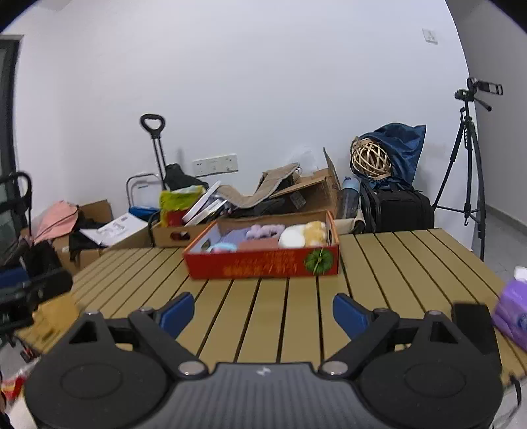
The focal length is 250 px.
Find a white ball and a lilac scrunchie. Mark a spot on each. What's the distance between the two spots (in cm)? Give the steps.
White ball: at (291, 238), depth ≈ 58.6 cm
Lilac scrunchie: at (265, 230), depth ≈ 64.3 cm
Offset across the image ≈ 6.6 cm
Depth offset = 64.3 - 58.6 = 5.7 cm
Distance = √(offset across the image² + depth offset²) = √(6.6² + 5.7²) = 8.7 cm
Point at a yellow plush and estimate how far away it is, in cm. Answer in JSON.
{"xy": [315, 231], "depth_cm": 58.3}
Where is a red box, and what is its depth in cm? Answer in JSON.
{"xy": [263, 264], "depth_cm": 49.7}
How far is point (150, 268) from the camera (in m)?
0.638
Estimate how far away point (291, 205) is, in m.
0.875
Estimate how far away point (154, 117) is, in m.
0.979
